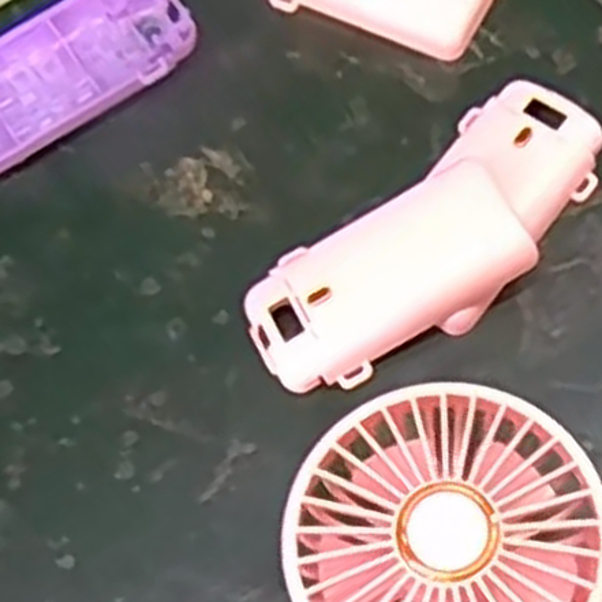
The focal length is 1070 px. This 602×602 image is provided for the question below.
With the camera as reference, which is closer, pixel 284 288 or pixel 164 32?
pixel 284 288

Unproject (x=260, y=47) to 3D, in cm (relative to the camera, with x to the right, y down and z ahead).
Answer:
(-1.4, -9.4, 41.6)

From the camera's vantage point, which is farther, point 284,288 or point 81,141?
point 81,141

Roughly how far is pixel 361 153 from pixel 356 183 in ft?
0.04

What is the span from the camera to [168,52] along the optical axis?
40.5 centimetres

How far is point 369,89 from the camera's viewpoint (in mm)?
404

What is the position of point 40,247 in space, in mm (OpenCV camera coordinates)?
(-91, -18, 395)

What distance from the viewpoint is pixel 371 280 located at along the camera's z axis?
34.7 cm

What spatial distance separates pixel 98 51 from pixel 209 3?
1.78 inches

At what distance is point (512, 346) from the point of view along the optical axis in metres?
0.35

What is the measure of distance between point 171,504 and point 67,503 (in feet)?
0.11

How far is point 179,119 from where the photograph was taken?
0.41 metres

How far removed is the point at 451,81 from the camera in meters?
0.40

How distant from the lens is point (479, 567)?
10.74 inches

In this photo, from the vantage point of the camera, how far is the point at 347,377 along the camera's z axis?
349 millimetres

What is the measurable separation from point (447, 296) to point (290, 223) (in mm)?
68

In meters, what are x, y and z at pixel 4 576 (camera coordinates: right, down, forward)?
(-0.093, 0.087, 0.343)

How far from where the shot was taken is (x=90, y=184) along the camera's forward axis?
402 mm

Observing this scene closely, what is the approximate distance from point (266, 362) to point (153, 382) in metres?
0.04

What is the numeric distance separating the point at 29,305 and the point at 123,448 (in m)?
0.06
